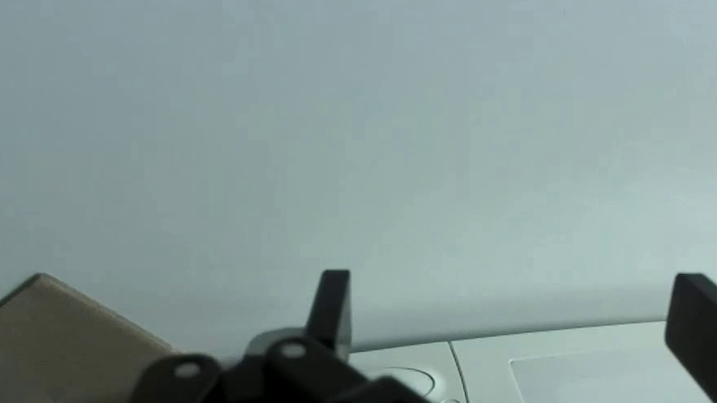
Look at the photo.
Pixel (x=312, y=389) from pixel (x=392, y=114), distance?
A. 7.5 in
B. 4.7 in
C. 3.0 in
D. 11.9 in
A
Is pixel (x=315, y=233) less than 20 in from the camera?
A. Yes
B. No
A
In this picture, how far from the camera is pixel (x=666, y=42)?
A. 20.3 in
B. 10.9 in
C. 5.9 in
B
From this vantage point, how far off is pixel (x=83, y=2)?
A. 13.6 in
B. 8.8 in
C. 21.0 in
B
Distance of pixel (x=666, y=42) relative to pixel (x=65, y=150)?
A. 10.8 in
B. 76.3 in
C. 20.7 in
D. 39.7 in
A
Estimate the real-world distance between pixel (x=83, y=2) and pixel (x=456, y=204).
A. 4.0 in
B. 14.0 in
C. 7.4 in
C
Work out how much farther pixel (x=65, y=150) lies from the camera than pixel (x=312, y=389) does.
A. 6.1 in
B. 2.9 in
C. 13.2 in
A
